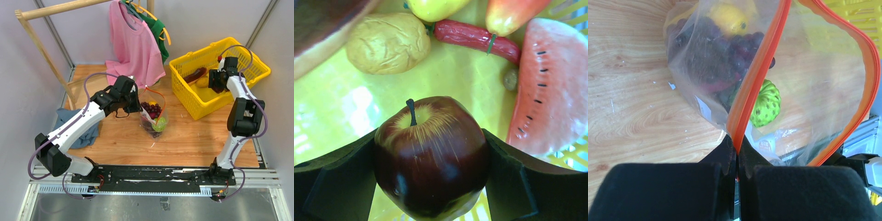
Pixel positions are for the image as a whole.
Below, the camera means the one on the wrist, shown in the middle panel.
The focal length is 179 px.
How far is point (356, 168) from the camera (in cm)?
9.3
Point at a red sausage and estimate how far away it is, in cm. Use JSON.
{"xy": [475, 36], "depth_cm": 19.4}
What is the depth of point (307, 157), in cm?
24.1
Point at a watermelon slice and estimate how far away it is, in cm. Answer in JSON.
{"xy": [551, 88], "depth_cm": 18.5}
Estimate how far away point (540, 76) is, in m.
0.188
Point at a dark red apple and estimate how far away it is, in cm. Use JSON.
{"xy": [432, 156], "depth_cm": 9.0}
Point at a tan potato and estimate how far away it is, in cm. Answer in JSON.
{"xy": [387, 43], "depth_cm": 16.8}
